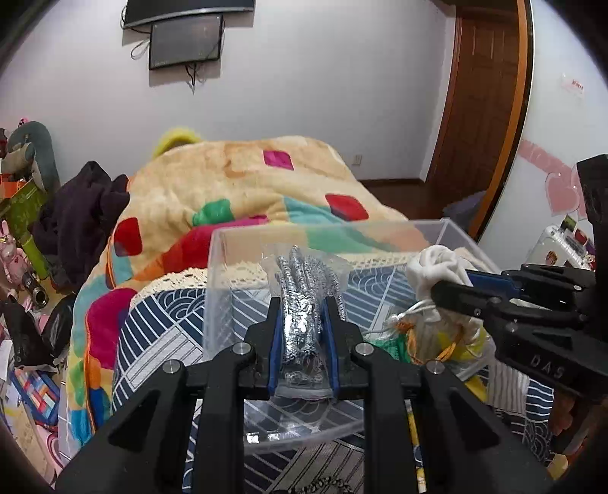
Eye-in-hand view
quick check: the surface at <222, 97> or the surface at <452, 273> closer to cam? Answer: the surface at <452, 273>
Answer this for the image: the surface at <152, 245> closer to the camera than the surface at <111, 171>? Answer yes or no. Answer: yes
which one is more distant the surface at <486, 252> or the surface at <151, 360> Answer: the surface at <486, 252>
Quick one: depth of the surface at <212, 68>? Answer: 93.3 cm
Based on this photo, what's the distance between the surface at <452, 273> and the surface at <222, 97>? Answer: 139.6 cm
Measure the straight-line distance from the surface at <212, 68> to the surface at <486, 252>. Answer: 187.6 cm
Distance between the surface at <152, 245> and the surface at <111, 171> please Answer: 111.0 cm
